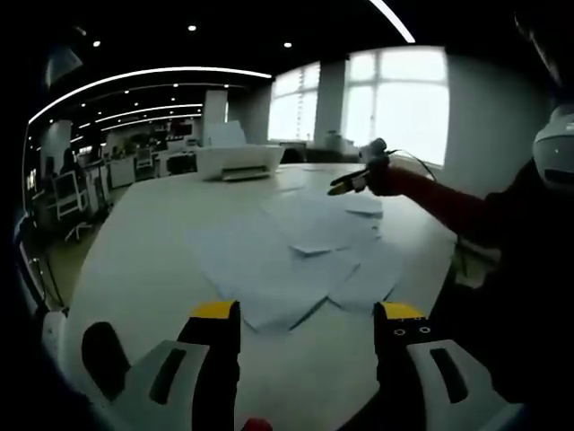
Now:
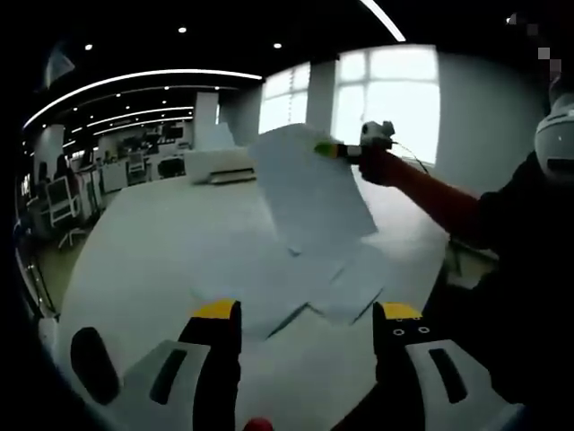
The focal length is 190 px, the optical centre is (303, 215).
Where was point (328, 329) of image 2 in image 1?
[341, 325]
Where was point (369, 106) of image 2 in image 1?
[378, 107]
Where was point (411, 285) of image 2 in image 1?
[420, 284]
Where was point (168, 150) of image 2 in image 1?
[176, 147]
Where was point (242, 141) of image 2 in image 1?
[252, 139]
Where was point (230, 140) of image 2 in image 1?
[241, 138]
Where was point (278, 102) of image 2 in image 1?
[288, 101]
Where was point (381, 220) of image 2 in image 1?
[391, 219]
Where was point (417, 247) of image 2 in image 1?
[426, 247]
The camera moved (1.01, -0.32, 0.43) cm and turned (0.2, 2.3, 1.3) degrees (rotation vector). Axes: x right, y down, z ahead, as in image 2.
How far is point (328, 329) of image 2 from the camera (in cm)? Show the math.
Same point in image 1: (341, 325)
Lens distortion: too large to triangulate
Depth ~ 18.4 cm
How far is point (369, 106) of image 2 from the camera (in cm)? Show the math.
Same point in image 1: (378, 107)
Lens distortion: too large to triangulate
Depth ~ 235.6 cm
